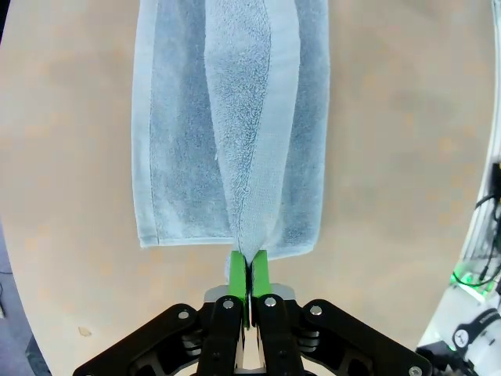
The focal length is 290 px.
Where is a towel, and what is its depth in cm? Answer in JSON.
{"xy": [230, 94], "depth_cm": 17.0}
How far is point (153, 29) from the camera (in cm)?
21.2
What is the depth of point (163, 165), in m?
0.249
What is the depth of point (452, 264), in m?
0.317
